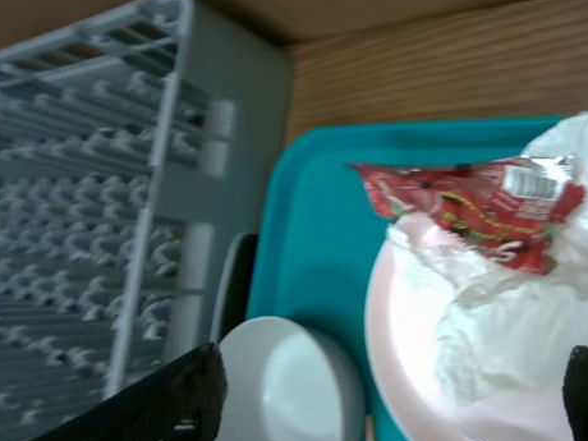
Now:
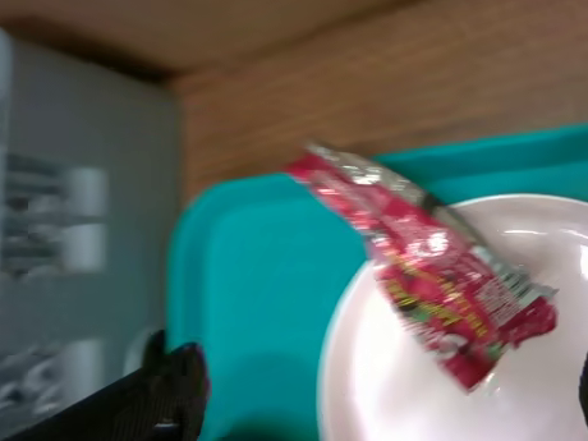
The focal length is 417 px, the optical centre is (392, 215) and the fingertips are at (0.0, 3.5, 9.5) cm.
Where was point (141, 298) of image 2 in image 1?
[244, 205]
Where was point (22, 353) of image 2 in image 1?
[160, 231]
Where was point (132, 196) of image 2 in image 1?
[251, 128]
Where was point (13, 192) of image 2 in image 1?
[180, 107]
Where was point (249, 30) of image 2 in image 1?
[360, 14]
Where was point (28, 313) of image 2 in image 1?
[175, 195]
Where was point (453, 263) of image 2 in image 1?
[490, 199]
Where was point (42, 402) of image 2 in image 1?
[160, 275]
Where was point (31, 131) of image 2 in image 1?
[198, 66]
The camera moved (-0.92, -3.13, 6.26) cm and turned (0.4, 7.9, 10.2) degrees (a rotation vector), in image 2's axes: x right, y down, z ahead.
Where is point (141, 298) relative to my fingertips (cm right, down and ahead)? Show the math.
Same point in image 1: (244, 205)
Lens distortion: small
Corrected for the turn = (244, 205) rotated by (-0.4, -7.9, -10.2) degrees = (177, 241)
Shift in y = 241 - 298 = -57 px
Pixels from centre = 241 - 215 = 26 px
Depth = (focal length × move down - pixels from centre × move ahead) / shift = (417 × (-3.13) - 26 × 6.26) / (-57) = (-1305.21 - 162.76) / (-57) = -1467.97 / (-57) = 25.8 cm
Right of the camera ≈ -15.7 cm
Down from the camera ≈ 5.2 cm
Offset = (right, down, depth) - fingertips = (-15.7, 5.2, 25.8) - (0.0, 3.5, 9.5) = (-15.7, 1.7, 16.3) cm
Between the fingers? no
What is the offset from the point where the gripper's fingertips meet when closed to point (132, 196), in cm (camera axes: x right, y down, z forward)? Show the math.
Same point in image 1: (251, 128)
Lens distortion: small
Corrected for the turn = (251, 128) rotated by (-0.4, -7.9, -10.2) degrees = (170, 159)
Shift in x = 170 - 132 = 38 px
Pixels from centre = 170 - 392 = -222 px
Depth = (focal length × move right - pixels from centre × move ahead) / shift = (417 × (-0.92) - (-222) × 6.26) / 38 = (-383.64 - (-1389.72)) / 38 = 1006.08 / 38 = 26.5 cm
Right of the camera ≈ -16.7 cm
Down from the camera ≈ -1.3 cm
Offset = (right, down, depth) - fingertips = (-16.7, -1.3, 26.5) - (0.0, 3.5, 9.5) = (-16.7, -4.8, 17.0) cm
Between the fingers? no
